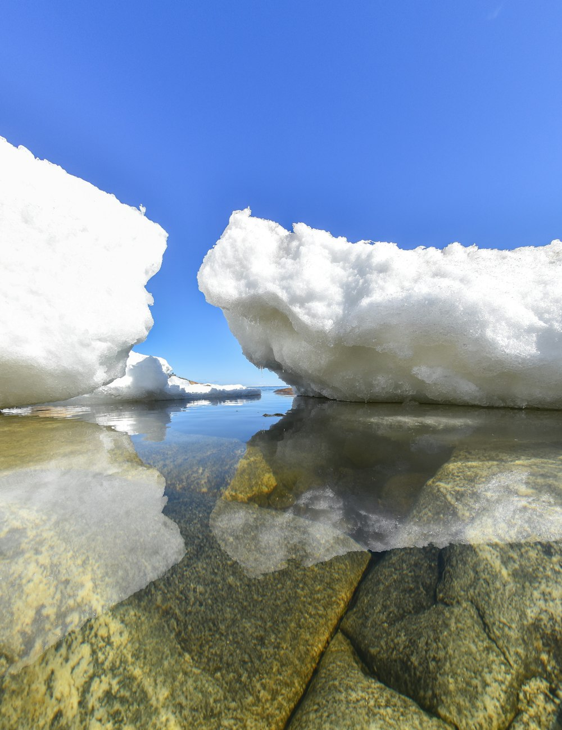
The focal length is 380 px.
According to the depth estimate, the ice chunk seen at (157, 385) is 3.78 m from the camera.
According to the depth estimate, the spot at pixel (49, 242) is 2.19 m from the camera.
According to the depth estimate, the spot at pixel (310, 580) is 1.05 m from the camera.
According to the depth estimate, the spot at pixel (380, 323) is 2.07 m from the camera.
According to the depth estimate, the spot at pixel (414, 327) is 2.04 m from the camera.
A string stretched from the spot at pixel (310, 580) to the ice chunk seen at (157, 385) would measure 3.05 m.
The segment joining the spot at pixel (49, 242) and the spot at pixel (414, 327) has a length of 2.10 m.
